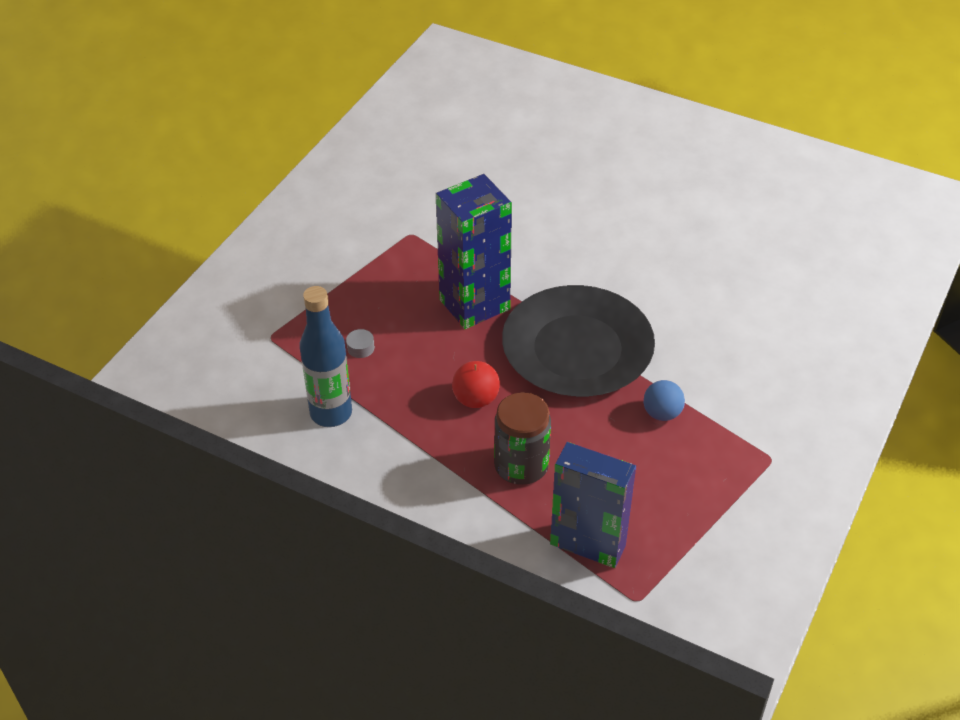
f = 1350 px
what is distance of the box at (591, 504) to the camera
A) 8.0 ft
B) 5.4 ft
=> B) 5.4 ft
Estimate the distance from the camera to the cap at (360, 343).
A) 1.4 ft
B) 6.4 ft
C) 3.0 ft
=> B) 6.4 ft
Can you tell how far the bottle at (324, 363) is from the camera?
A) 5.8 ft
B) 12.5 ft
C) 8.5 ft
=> A) 5.8 ft
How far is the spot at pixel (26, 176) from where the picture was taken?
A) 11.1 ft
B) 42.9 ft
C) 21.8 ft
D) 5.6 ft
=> A) 11.1 ft
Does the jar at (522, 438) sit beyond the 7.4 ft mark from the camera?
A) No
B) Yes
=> A) No
